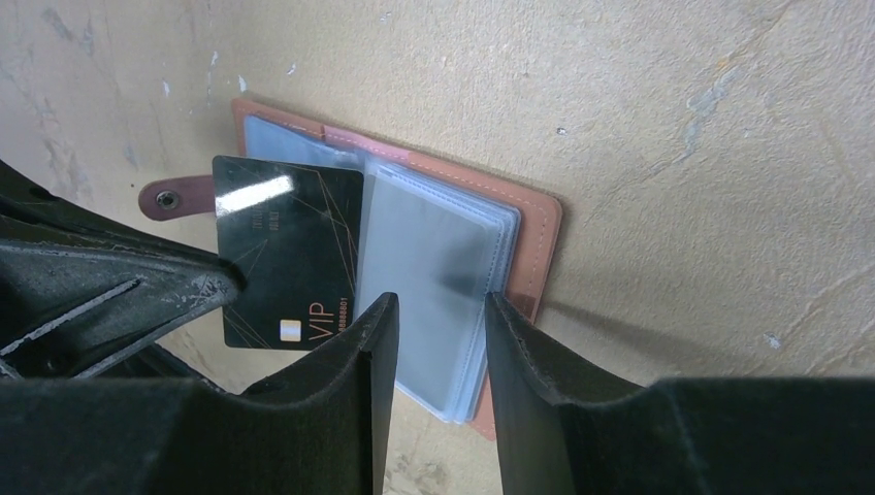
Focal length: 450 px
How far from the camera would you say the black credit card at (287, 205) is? Its depth is about 6.8 inches.
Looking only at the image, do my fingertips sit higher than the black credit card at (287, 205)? No.
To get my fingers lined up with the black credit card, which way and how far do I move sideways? Maybe 2.3 inches to the left.
